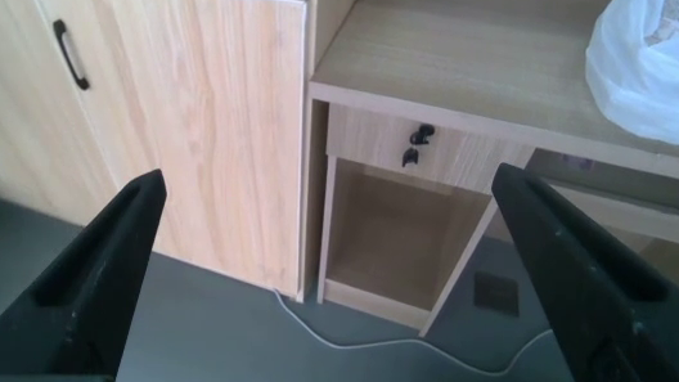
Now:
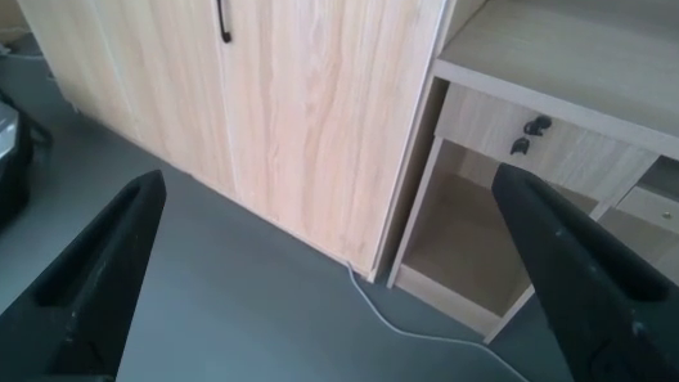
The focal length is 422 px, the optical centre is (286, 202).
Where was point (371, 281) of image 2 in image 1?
[300, 301]
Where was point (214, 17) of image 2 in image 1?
[62, 63]
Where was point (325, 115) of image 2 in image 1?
[212, 150]
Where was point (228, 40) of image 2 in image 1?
[85, 86]
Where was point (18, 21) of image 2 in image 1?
out of view
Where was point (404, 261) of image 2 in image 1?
[328, 276]
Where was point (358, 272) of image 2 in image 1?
[285, 294]
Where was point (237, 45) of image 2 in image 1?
[97, 91]
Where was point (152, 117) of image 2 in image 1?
[26, 175]
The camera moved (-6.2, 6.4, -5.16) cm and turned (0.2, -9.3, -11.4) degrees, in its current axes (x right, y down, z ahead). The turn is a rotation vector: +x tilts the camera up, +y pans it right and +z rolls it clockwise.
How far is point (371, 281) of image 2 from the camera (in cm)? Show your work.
In image 1: (300, 301)
Lens distortion: small
With the camera's turn undone = (300, 301) rotated by (-0.2, 9.3, 11.4) degrees = (349, 312)
Disparity in y = 312 - 281 = 31 px
Pixels from centre = 312 - 202 = 110 px
Depth = (focal length · move down - pixels from centre · move ahead) / disparity = (422 · 6.4 - 110 · (-5.16)) / 31 = (2700.8 - (-567.6)) / 31 = 3268.4 / 31 = 105.4 cm
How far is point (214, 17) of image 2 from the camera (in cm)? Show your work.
In image 1: (62, 63)
Lens distortion: small
With the camera's turn undone = (62, 63) rotated by (-0.2, 9.3, 11.4) degrees = (172, 41)
Disparity in x = 172 - 214 = -42 px
Pixels from centre = 172 - 286 = -114 px
Depth = (focal length · move right - pixels from centre · move ahead) / disparity = (422 · (-6.2) - (-114) · (-5.16)) / (-42) = (-2616.4 - 588.24) / (-42) = -3204.64 / (-42) = 76.3 cm
